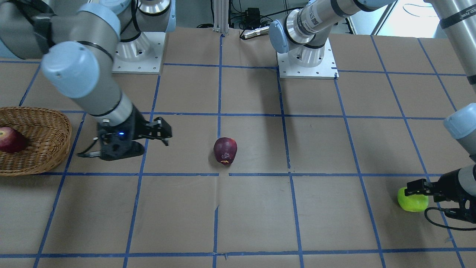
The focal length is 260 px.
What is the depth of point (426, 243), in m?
0.77
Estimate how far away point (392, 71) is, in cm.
112.5
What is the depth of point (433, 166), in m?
0.90
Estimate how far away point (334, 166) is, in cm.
89.2
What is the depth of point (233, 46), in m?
1.15
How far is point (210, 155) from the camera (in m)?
0.88
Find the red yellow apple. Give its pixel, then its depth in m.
(11, 141), 0.799 m
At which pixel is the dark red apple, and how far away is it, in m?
(224, 148), 0.828 m
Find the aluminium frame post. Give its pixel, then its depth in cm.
(220, 7), 108.9 cm
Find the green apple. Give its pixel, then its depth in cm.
(414, 203), 76.9 cm
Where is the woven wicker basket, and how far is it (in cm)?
(48, 132), 88.5 cm
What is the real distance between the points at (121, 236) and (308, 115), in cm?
74.4
